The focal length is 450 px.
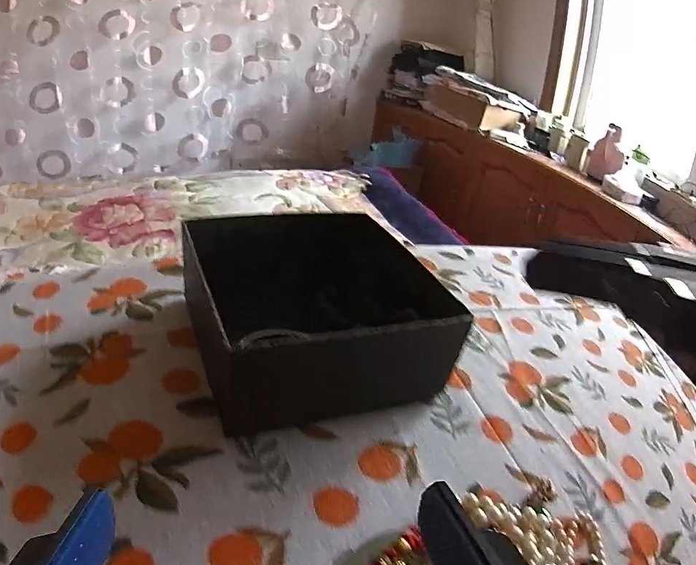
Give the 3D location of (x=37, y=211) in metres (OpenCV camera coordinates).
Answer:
(-0.806, -0.233, 0.971)

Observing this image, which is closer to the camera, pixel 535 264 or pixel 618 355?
pixel 535 264

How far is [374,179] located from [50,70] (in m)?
1.43

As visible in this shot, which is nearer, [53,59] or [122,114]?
[53,59]

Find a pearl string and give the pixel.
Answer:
[537, 523]

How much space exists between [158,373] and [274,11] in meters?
2.05

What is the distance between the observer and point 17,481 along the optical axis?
14.2cm

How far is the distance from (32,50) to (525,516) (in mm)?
2125

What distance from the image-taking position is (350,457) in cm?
19.9

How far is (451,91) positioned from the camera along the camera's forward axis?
1.82 metres

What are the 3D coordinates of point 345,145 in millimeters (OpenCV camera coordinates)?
(8, -718, 2258)

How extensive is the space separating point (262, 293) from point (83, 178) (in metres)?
1.92

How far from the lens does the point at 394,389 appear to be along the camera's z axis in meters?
0.22

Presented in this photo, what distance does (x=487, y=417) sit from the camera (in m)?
0.24

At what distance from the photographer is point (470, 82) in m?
1.72

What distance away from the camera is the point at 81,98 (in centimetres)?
157.7

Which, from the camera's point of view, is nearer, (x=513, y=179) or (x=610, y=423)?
(x=610, y=423)

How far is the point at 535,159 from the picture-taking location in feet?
4.87
